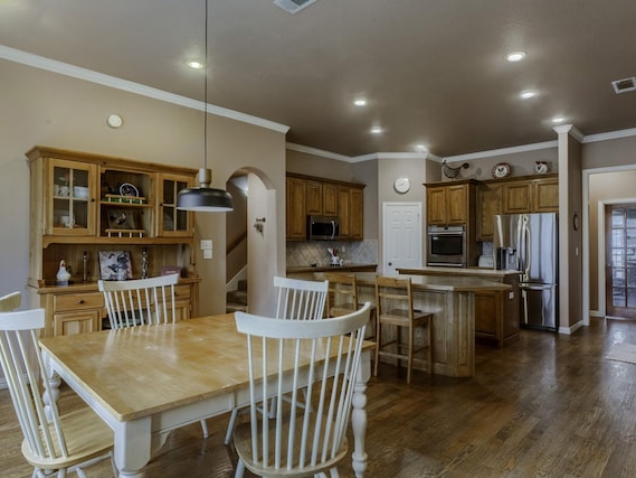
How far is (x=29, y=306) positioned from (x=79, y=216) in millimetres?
850

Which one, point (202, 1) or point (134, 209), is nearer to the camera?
point (202, 1)

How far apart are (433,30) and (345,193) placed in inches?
161

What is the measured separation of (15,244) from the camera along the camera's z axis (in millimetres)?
3366

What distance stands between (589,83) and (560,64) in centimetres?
68

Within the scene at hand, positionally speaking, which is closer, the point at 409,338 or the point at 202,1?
the point at 202,1

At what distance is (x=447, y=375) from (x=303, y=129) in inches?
140

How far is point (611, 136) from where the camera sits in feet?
18.9

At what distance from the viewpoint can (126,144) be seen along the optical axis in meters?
3.95

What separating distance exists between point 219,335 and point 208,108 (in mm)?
3130

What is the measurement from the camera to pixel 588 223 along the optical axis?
6.26 m

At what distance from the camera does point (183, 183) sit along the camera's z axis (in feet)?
13.0

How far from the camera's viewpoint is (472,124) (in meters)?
5.36

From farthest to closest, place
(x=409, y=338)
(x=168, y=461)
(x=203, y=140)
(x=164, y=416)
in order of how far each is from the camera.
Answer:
1. (x=203, y=140)
2. (x=409, y=338)
3. (x=168, y=461)
4. (x=164, y=416)

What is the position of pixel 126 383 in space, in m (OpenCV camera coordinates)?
(-0.69, 0.52, 1.48)

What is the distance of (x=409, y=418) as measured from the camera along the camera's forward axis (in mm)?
2889

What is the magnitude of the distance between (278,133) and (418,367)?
331cm

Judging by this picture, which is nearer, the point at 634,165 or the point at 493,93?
the point at 493,93

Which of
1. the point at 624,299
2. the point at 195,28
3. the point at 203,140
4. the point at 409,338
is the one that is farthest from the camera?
the point at 624,299

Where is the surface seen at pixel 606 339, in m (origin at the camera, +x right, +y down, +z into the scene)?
(3.66, 1.28, 5.22)

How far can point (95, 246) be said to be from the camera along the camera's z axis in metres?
3.73

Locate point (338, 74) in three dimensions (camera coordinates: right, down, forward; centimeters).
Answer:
(18, -150, 374)

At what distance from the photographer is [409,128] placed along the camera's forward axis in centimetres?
555
